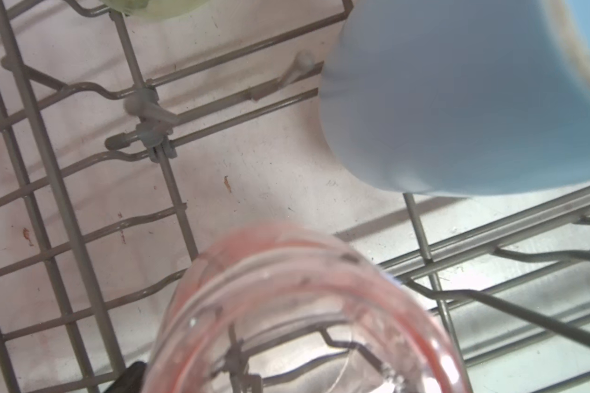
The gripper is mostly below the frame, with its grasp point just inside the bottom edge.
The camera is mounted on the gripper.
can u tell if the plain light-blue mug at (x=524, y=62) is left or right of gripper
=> Right.
